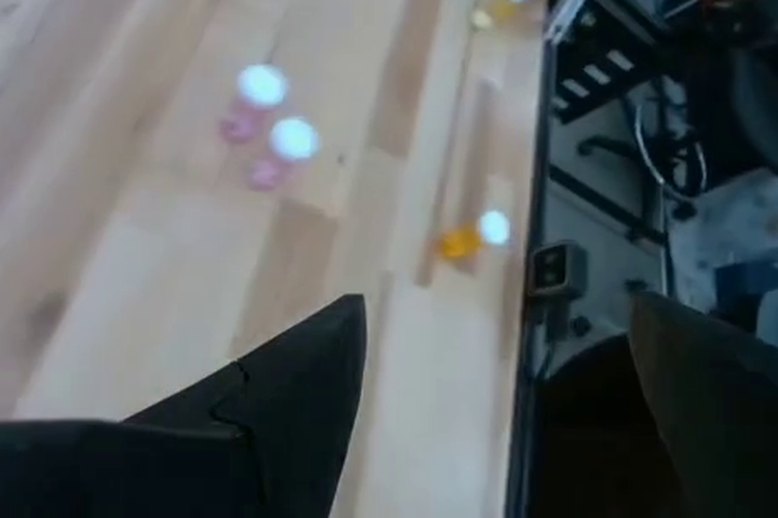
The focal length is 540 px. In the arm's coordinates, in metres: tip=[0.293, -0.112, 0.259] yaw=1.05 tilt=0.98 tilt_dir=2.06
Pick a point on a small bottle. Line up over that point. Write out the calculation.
Small bottle: pixel (260, 84)
Spot straight below the gripper: (176, 413)
Error right in the picture ≈ -0.003 m
Error up in the picture ≈ 0.184 m
Picture right, in the arm's axes = (cos(yaw), sin(yaw)) = (cos(1.05), sin(1.05)) = (0.498, 0.867)
Picture up, in the arm's axes = (-sin(yaw), cos(yaw)) = (-0.867, 0.498)
Move = error right * picture right + error up * picture up = -0.003 * (0.498, 0.867) + 0.184 * (-0.867, 0.498) = (-0.161, 0.089) m
Goal = tip + move = (0.293, -0.112) + (-0.161, 0.089) = (0.132, -0.023) m
Distance to move = sqrt((-0.161)^2 + 0.089^2) = 0.184 m
Already lined up (within 0.02 m)? 0.184 >= 0.02, so no
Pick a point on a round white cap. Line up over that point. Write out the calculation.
Round white cap: pixel (493, 225)
Spot straight below the gripper: (176, 413)
Error right in the picture ≈ 0.181 m
Error up in the picture ≈ 0.139 m
Picture right, in the arm's axes = (cos(yaw), sin(yaw)) = (cos(1.05), sin(1.05)) = (0.498, 0.867)
Picture up, in the arm's axes = (-sin(yaw), cos(yaw)) = (-0.867, 0.498)
Move = error right * picture right + error up * picture up = 0.181 * (0.498, 0.867) + 0.139 * (-0.867, 0.498) = (-0.030, 0.226) m
Goal = tip + move = (0.293, -0.112) + (-0.030, 0.226) = (0.263, 0.114) m
Distance to move = sqrt((-0.030)^2 + 0.226^2) = 0.228 m
Already lined up (within 0.02 m)? 0.228 >= 0.02, so no
